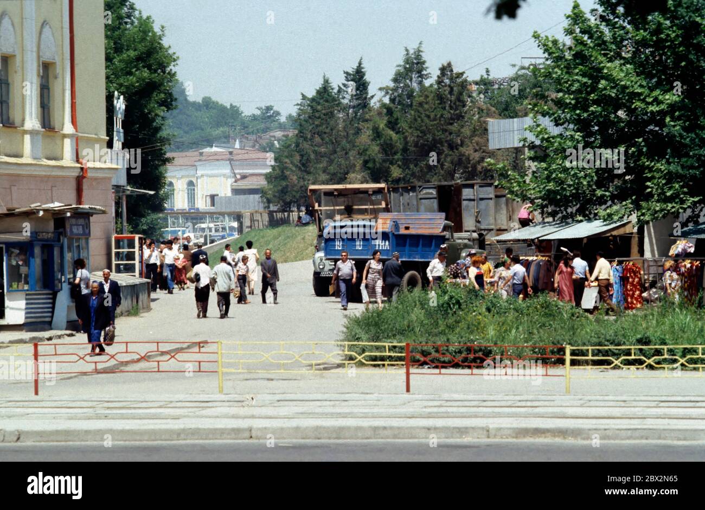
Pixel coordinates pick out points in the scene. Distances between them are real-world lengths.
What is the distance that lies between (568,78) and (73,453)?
65.6ft

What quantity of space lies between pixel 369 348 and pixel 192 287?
68.2 feet

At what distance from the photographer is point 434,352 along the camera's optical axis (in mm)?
15508

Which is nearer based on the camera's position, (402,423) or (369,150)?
(402,423)

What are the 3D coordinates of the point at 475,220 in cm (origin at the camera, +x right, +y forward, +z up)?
(501, 3984, 143)

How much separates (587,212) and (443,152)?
142 feet

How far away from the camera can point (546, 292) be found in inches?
790

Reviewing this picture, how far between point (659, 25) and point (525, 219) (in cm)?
1091

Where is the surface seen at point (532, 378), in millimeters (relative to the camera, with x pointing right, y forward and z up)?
(2695, 14609, -1844)

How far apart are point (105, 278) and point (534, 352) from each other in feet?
26.5

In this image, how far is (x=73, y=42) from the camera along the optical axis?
26.0m

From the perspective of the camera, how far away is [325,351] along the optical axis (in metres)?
17.7

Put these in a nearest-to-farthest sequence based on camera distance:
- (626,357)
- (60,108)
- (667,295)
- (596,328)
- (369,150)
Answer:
(626,357), (596,328), (667,295), (60,108), (369,150)

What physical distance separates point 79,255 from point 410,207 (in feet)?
65.2

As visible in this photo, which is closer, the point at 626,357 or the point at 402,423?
the point at 402,423

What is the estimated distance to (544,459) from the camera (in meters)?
9.64

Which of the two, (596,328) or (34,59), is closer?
(596,328)

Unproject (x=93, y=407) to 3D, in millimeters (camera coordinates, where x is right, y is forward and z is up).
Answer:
(-3344, 12625, -1964)

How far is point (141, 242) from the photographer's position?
2984 cm

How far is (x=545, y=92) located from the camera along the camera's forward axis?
29125 millimetres

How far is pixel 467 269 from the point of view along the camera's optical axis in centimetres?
2506

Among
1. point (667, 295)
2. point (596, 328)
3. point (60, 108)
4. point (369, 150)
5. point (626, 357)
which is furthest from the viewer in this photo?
point (369, 150)

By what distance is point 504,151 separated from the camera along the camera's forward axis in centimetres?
7181
